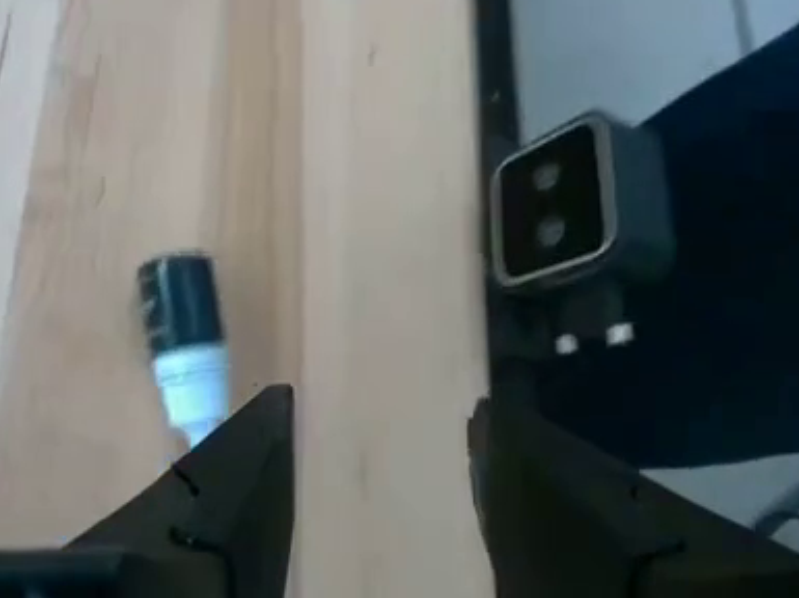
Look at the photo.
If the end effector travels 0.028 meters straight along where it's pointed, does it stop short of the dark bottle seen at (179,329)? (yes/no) Yes.
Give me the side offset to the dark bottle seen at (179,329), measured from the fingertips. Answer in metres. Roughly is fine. 0.05 meters to the left, more or less.
